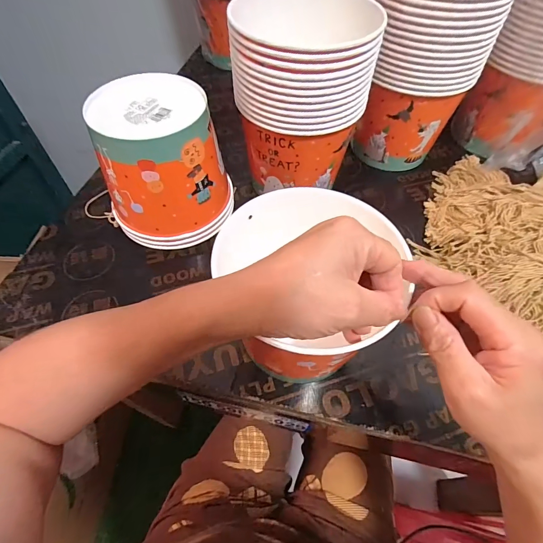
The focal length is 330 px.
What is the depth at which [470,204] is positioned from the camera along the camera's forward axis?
0.465m

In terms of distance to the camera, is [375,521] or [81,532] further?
[81,532]

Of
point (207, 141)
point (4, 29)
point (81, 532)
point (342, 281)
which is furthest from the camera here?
point (4, 29)

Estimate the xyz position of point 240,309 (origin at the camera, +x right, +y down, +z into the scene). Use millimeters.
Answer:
(-17, 21, 179)

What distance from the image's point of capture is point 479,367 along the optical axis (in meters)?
0.204

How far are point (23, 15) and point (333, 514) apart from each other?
158.2 cm

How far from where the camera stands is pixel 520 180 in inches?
21.76

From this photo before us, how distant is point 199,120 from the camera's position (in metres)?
0.358

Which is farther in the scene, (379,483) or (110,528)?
(110,528)

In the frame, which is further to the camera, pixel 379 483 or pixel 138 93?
pixel 379 483

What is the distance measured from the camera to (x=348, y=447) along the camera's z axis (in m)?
0.510

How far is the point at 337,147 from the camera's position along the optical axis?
16.22 inches

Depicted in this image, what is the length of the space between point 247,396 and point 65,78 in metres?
1.439

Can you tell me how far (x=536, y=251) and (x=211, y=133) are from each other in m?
0.411

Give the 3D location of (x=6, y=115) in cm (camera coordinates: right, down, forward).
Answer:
(-92.7, -54.6, 115.1)

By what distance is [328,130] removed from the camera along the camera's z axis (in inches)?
15.42

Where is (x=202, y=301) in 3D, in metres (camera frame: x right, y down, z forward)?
(-0.038, 0.017, 0.181)

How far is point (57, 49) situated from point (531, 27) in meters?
1.403

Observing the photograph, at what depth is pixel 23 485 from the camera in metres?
0.208

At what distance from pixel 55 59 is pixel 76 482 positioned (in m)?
1.353

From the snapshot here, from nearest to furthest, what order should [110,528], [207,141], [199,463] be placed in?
1. [207,141]
2. [199,463]
3. [110,528]

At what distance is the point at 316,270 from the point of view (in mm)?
180

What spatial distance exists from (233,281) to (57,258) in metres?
0.366
